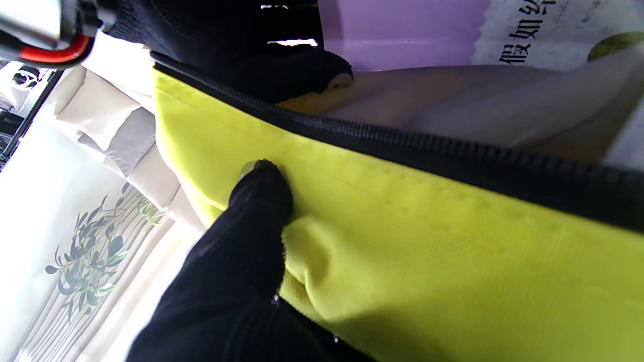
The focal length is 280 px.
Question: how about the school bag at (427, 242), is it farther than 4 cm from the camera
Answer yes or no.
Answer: Yes.

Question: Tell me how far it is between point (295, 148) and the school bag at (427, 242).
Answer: 5.8 cm.

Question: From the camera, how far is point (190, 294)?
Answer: 6.1 cm.

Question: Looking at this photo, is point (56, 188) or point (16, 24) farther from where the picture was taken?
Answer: Point (56, 188).

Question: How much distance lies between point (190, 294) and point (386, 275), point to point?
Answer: 5.5 cm.

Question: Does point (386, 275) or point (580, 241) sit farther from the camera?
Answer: Point (386, 275).

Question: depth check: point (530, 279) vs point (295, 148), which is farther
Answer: Point (295, 148).

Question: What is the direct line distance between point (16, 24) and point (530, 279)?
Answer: 17.3 cm.

